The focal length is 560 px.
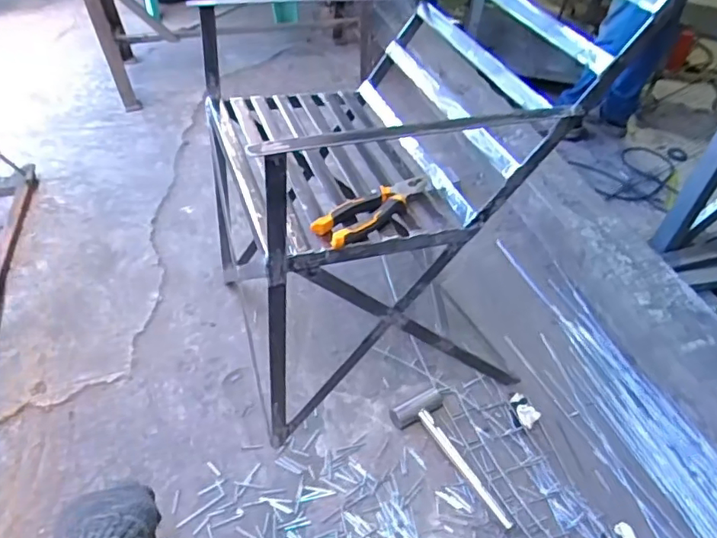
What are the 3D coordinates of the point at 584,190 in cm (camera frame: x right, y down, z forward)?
(53.8, -18.8, 134.6)

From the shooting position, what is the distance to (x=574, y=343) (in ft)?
3.82

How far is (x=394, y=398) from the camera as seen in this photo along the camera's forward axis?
1.03 meters

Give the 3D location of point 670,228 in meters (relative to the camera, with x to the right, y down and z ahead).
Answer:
(0.793, -0.102, 1.436)

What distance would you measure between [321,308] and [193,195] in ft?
1.67

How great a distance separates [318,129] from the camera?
3.070ft

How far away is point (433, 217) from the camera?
76.4 centimetres

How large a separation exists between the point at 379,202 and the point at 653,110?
2.23 m

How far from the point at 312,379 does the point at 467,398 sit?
0.958 feet

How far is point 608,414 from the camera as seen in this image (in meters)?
1.05

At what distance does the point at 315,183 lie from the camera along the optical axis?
800 millimetres

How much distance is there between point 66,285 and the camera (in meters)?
1.21

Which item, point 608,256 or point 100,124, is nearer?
point 608,256

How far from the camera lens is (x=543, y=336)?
117.4 cm

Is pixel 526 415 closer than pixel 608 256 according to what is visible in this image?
Yes

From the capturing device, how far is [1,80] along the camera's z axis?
1.82 meters

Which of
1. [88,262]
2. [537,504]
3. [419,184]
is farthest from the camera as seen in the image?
[88,262]

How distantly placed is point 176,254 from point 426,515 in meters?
0.78

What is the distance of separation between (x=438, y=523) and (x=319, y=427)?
25.1 centimetres

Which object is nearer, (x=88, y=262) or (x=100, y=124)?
(x=88, y=262)

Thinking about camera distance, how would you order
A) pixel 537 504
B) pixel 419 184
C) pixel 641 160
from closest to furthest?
pixel 419 184 < pixel 537 504 < pixel 641 160

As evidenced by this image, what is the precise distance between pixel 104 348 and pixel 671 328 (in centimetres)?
109.3

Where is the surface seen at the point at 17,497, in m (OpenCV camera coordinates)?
(-0.542, 0.364, 0.888)
